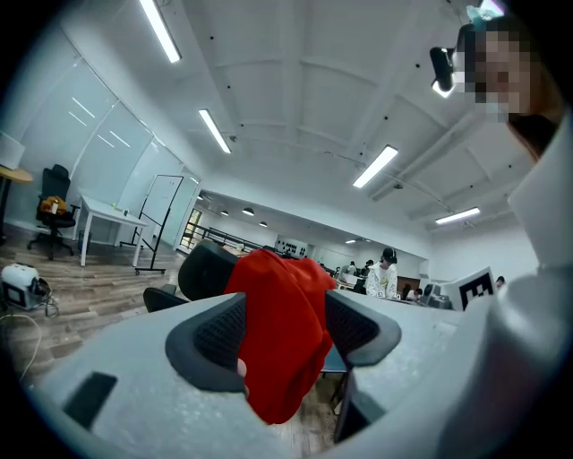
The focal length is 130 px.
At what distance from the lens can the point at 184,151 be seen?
2.915m

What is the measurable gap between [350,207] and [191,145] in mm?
5085

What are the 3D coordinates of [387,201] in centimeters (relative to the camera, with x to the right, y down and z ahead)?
(333.8, -84.4, 385.6)

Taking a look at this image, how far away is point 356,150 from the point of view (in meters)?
2.605

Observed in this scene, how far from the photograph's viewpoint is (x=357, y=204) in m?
3.943

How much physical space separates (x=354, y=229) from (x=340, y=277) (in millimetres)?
1666

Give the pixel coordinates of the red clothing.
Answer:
[279,345]

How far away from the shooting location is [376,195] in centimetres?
373.0

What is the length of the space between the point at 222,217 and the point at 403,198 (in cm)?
701.1

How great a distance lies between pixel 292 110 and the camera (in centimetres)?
235.4

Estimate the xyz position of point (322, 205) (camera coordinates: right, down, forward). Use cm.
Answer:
(108.0, -62.8, 395.7)

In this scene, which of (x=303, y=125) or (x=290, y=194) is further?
(x=290, y=194)

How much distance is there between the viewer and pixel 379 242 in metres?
3.721

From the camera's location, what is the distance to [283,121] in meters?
2.722

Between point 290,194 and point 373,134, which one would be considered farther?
point 290,194

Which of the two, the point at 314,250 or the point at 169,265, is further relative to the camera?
the point at 314,250

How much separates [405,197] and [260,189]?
4509mm

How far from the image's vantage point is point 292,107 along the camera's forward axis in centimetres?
227.4
